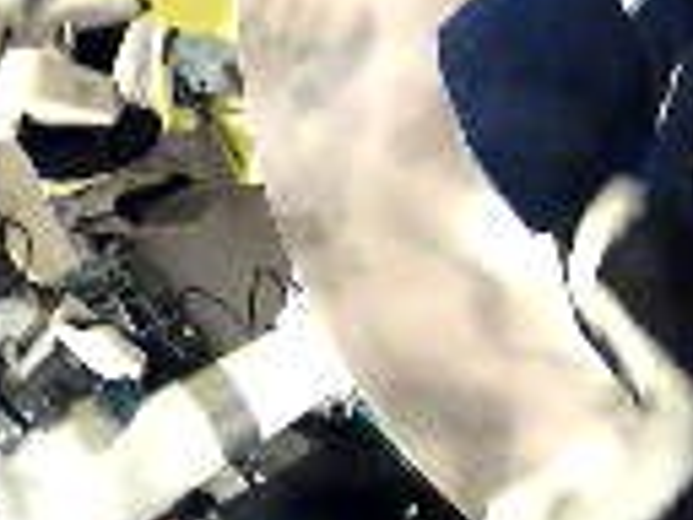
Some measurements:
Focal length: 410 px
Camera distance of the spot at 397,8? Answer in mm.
183
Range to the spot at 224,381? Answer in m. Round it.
0.39
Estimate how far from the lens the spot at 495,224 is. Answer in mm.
190
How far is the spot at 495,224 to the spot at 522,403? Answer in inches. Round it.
4
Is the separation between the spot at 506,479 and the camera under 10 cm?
no
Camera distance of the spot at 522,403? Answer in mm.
221
